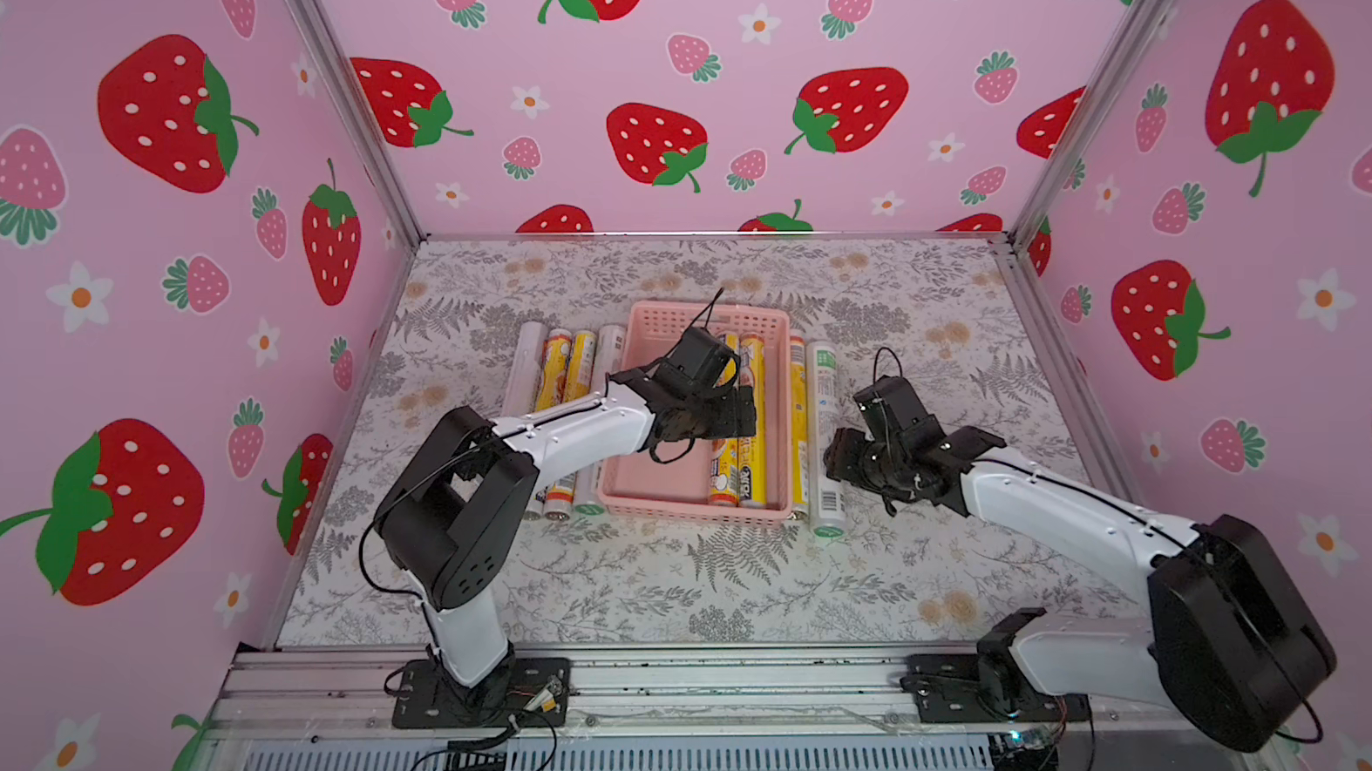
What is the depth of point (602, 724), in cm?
73.3
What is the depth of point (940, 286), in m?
1.164
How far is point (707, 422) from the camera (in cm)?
79.5
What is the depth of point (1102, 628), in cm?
56.6
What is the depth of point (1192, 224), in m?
0.851
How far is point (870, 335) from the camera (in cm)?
109.7
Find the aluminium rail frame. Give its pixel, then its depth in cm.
(275, 714), 74.0 cm
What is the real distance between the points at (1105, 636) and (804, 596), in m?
0.361
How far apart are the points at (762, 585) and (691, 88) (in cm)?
75.0
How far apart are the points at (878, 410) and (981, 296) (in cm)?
56.0
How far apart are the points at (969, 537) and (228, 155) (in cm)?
107.5
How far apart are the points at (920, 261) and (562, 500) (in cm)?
78.0
